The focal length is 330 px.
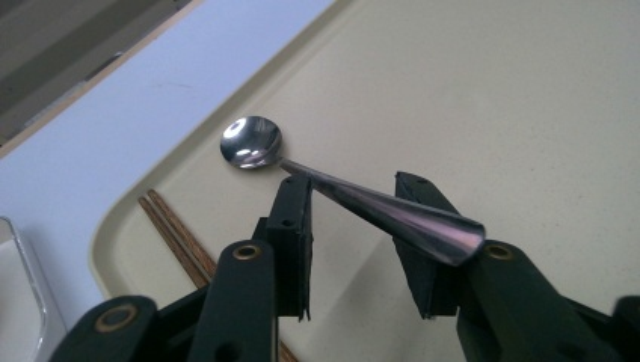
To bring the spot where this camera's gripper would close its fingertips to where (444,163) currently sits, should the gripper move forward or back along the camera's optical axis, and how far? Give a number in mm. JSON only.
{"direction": "forward", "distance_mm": 40}

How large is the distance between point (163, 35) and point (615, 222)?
0.412 meters

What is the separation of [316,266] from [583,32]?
0.612 ft

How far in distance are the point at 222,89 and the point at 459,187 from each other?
194mm

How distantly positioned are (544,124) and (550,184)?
1.31 inches

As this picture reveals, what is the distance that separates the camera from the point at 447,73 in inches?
7.39

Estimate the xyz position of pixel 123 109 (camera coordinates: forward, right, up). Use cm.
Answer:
(29.2, -17.8, 6.5)

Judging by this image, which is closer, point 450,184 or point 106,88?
point 450,184

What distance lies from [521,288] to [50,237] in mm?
271

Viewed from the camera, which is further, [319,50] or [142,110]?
[142,110]

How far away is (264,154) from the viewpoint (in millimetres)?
185

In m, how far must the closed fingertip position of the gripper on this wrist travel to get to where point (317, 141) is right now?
0.081

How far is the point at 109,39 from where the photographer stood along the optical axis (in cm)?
118.2

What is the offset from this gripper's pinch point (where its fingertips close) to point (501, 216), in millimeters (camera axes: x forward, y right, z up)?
(18, 64, -7)

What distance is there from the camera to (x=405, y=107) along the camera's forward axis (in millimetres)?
182

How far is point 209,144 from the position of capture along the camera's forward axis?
217 millimetres

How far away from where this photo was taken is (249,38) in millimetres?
293

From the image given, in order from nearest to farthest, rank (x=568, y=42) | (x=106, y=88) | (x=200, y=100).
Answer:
1. (x=568, y=42)
2. (x=200, y=100)
3. (x=106, y=88)

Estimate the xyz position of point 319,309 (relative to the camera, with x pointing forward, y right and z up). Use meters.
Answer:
(0.132, -0.001, -0.052)

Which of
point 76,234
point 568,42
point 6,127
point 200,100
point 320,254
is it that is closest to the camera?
point 320,254

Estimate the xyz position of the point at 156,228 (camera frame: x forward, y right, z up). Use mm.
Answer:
(181, -91, -26)

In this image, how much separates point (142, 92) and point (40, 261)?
0.530ft

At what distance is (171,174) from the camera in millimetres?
209

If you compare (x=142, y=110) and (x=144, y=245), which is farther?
(x=142, y=110)

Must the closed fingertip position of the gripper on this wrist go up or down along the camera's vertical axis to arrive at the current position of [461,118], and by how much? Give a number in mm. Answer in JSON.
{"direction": "up", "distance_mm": 39}

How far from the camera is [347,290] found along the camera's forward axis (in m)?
0.133

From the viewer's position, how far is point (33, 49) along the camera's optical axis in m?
1.042
